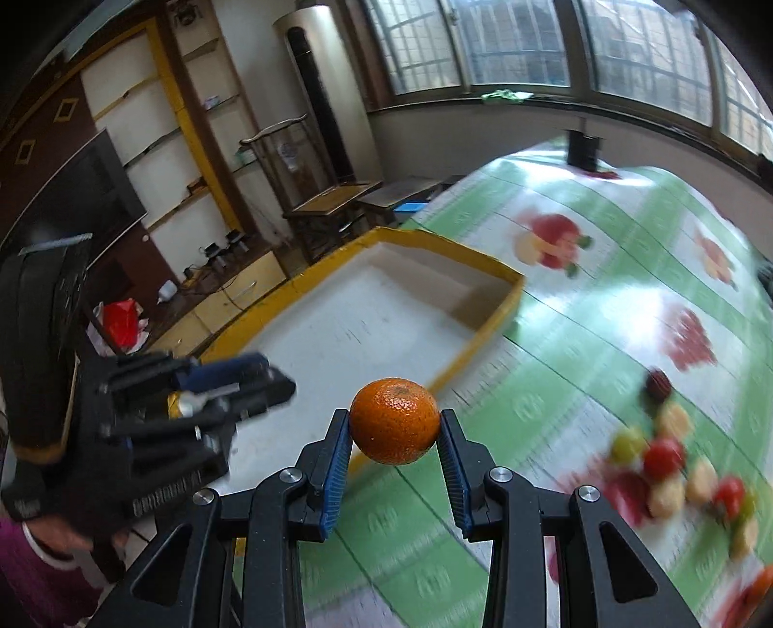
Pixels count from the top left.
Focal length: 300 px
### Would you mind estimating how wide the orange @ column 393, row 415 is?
I'd estimate 3.4 cm.

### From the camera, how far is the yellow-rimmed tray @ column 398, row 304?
I'd estimate 28.1 cm.

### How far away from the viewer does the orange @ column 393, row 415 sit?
Close to 10.3 cm.

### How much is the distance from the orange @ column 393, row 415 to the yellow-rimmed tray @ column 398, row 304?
Somewhere around 18.9 cm.

